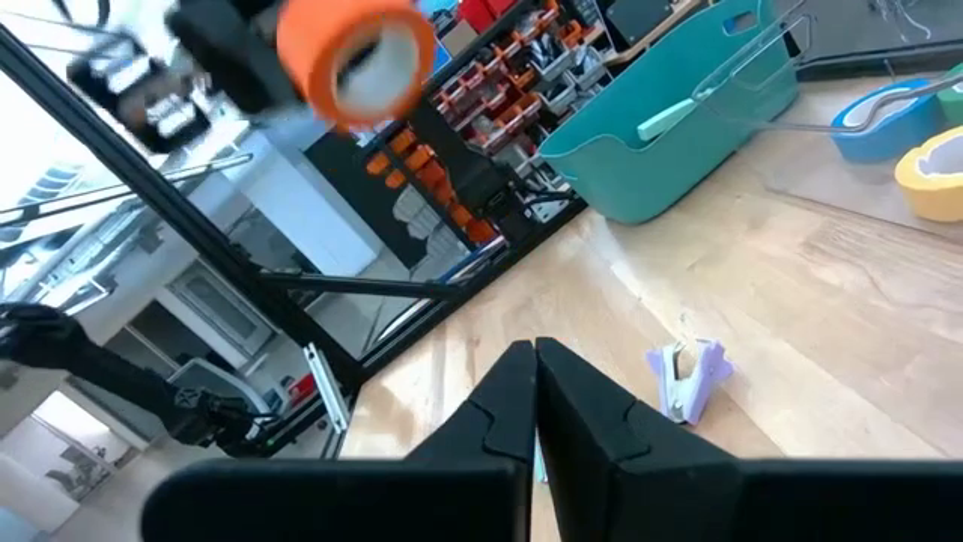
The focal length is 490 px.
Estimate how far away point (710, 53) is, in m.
0.611
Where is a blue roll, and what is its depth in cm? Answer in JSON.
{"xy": [911, 122], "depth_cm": 34.2}
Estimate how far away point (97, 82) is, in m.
0.216
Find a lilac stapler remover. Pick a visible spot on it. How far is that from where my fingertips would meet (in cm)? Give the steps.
Where the fingertips would meet: pixel (531, 358), depth ≈ 10.9 cm
Lilac stapler remover: pixel (683, 392), depth ≈ 30.1 cm
Ahead = object depth - fingertip depth = 30.1 - 10.9 = 19.2 cm
Right of the fingertips ≈ 11.3 cm
Down from the fingertips ≈ 5.4 cm
Total distance = √(ahead² + right² + down²) = √(19.2² + 11.3² + 5.4²) = 22.9 cm
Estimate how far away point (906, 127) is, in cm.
34.3
